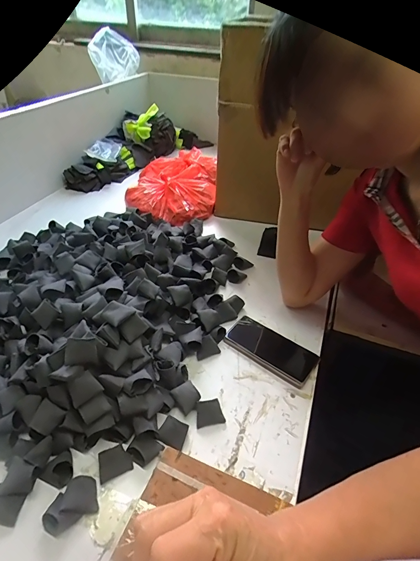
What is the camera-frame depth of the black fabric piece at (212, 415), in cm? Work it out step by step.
Edges: (211, 399), (211, 426)
Physical size across the line of sight ~ 4.0 cm
Size in the image = 426 - 399 = 27 px
Focal length ~ 320 px
Depth = focal length * physical size / size in the image = 320 * 4.0 / 27 = 47.4 cm
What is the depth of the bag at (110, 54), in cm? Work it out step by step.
Edges: (100, 28), (125, 78)
Physical size across the line of sight ~ 21.1 cm
Size in the image = sqrt((125 - 100)**2 + (78 - 28)**2) = 56 px
Depth = focal length * physical size / size in the image = 320 * 21.1 / 56 = 120.6 cm
